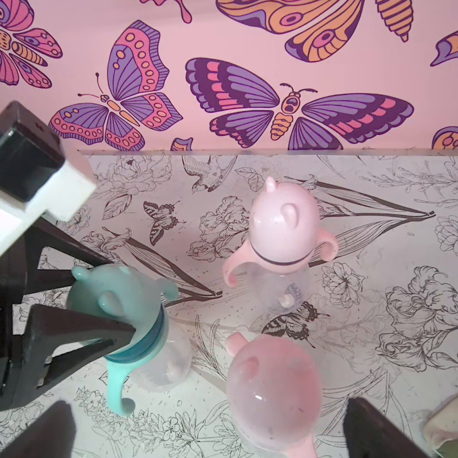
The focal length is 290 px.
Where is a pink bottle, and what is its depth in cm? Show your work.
Pixel: (274, 392)
Endpoints: (233, 418), (320, 410)
Apparent size = √((320 - 233)² + (418 - 410)²) = 87 px
True size ≈ 5.5 cm
Distance from the camera = focal length · true size / apparent size = 290 · 5.5 / 87 = 18.3 cm
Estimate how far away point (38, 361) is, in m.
0.16
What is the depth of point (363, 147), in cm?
55.2
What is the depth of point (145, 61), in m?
0.50
